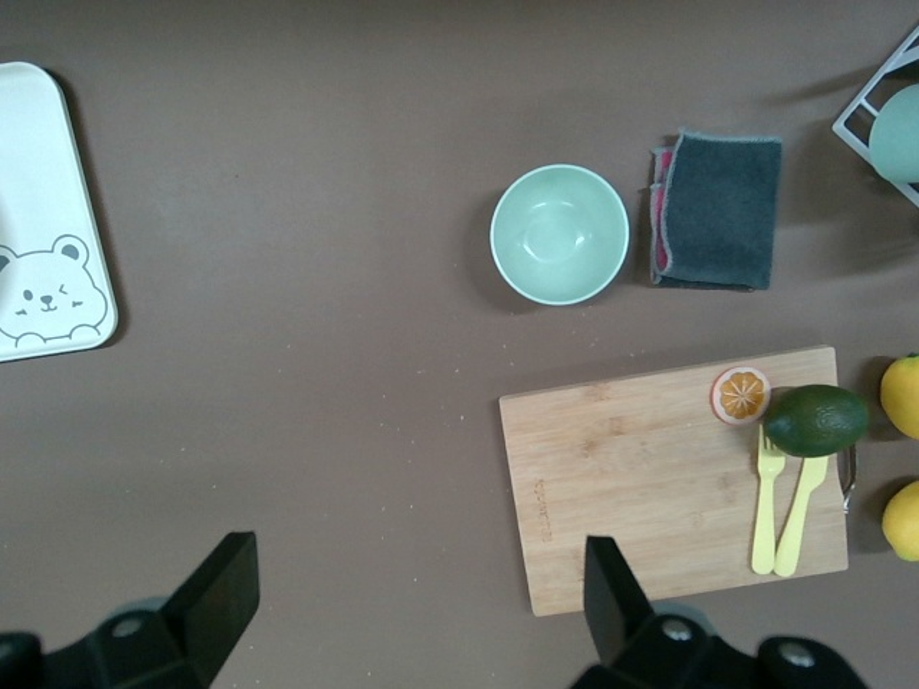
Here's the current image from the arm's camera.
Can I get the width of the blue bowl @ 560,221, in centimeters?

~11.9 cm

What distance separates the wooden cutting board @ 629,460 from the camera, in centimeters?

~54.9 cm

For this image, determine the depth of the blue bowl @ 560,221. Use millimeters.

~516 mm

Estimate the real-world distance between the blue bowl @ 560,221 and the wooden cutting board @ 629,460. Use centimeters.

~24.2 cm

